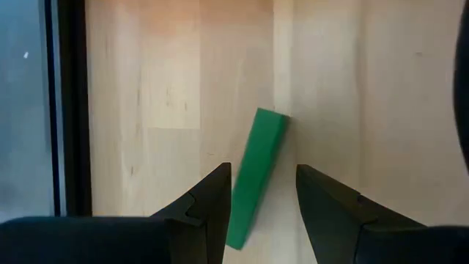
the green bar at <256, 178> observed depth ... 5 inches
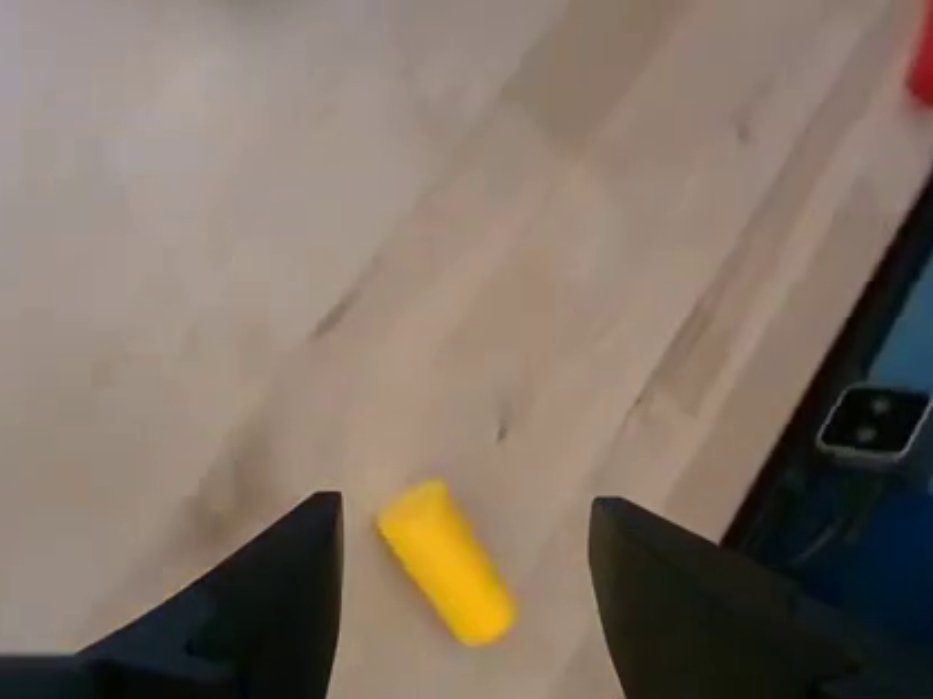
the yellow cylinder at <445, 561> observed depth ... 11 inches
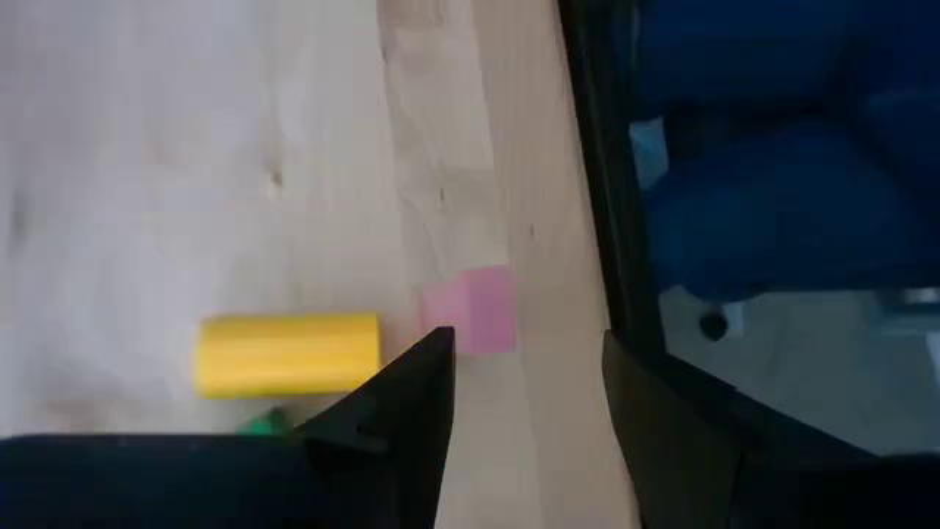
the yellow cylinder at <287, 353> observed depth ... 6 inches
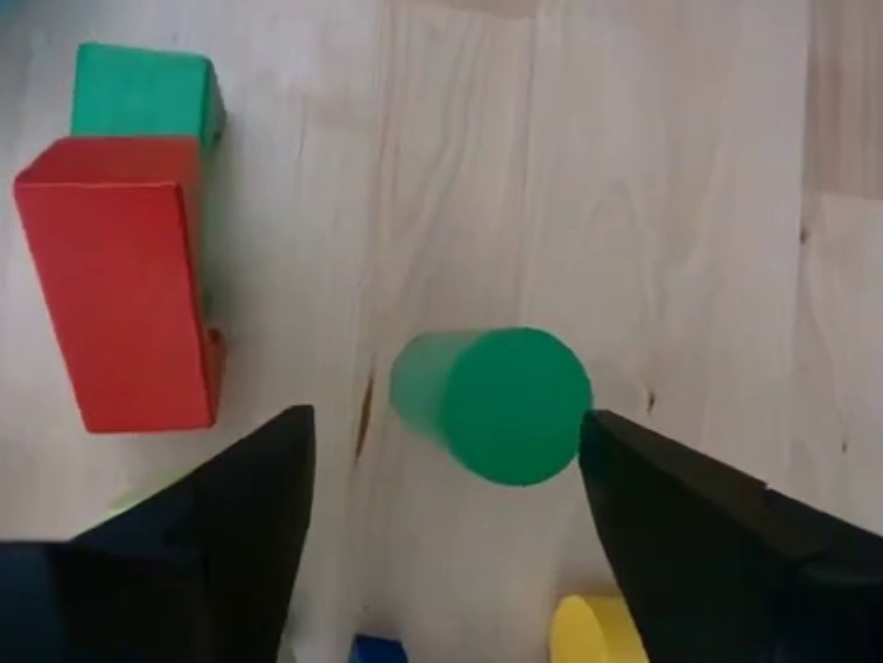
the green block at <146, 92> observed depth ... 5 inches
